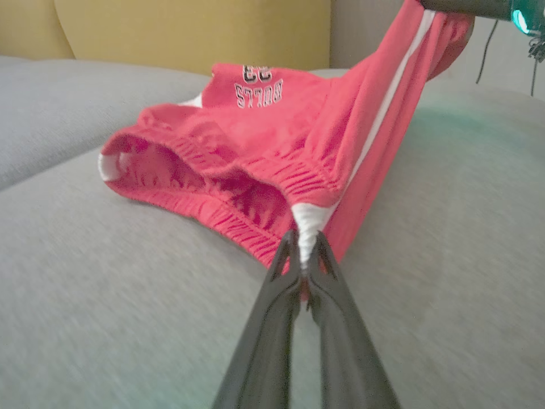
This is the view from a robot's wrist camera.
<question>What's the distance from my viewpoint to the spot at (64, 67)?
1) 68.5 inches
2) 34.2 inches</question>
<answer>2) 34.2 inches</answer>
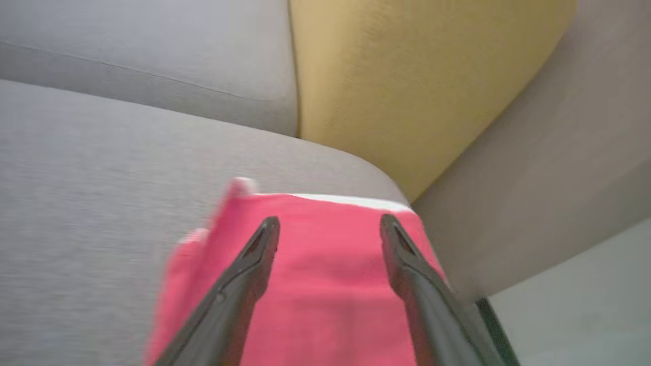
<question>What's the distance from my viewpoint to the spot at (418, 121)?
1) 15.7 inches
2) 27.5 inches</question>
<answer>1) 15.7 inches</answer>
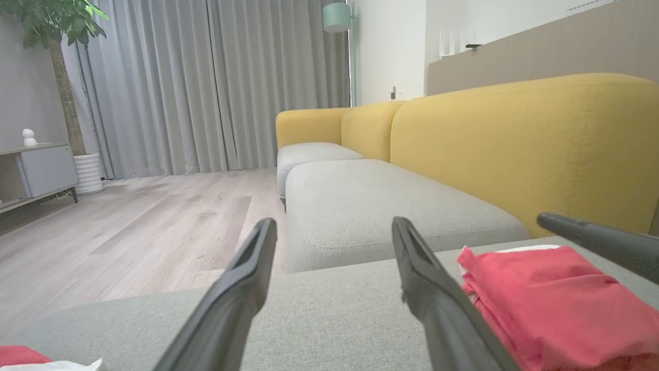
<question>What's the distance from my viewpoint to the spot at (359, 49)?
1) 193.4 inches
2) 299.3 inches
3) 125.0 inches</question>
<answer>3) 125.0 inches</answer>
